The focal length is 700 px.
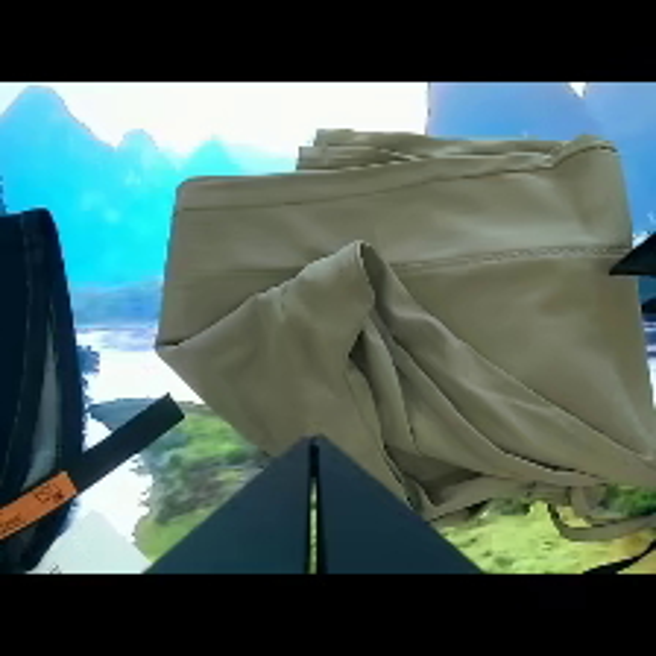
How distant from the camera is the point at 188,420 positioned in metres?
0.50

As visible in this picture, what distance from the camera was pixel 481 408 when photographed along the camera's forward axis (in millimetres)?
416

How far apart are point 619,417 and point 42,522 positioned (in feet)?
1.25

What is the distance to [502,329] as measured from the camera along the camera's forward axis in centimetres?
46.2

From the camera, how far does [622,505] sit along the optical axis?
454 millimetres

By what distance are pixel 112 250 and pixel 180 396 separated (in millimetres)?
136

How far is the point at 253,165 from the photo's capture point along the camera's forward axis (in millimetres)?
559

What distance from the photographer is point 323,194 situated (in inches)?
19.92

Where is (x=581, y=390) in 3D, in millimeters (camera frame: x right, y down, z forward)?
(174, 33, 445)

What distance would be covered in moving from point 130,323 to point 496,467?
11.26 inches

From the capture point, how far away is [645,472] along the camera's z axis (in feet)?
1.35

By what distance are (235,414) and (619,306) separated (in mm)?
264

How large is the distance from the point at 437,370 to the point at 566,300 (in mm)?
113

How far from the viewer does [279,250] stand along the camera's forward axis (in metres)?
0.49

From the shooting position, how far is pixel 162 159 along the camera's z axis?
56.8 centimetres

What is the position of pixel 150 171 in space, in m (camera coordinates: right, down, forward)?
(-0.125, -0.135, 0.566)

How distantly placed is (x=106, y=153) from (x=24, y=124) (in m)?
0.08

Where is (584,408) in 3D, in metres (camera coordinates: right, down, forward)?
(0.174, 0.044, 0.441)
